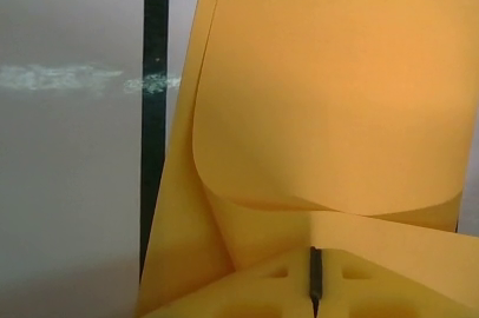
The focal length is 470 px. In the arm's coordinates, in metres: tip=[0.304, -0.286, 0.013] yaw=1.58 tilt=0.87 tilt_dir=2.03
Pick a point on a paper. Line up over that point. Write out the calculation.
Paper: pixel (347, 30)
Going straight down, the gripper lands at: (301, 265)
Gap right in the picture ≈ 0.012 m
Gap up in the picture ≈ 0.049 m
Picture right, in the arm's axes = (cos(yaw), sin(yaw)) = (cos(1.58), sin(1.58)) = (-0.009, 1.000)
Picture up, in the arm's axes = (-sin(yaw), cos(yaw)) = (-1.000, -0.009)
Move = gap right × picture right + gap up × picture up = 0.012 × (-0.009, 1.000) + 0.049 × (-1.000, -0.009) = (-0.049, 0.012) m
Goal = tip + move = (0.304, -0.286) + (-0.049, 0.012) = (0.255, -0.274) m
Length of the move = √((-0.049)² + 0.012²) = 0.050 m
Lined up already (within 0.02 m)? 0.050 ≥ 0.02, so no
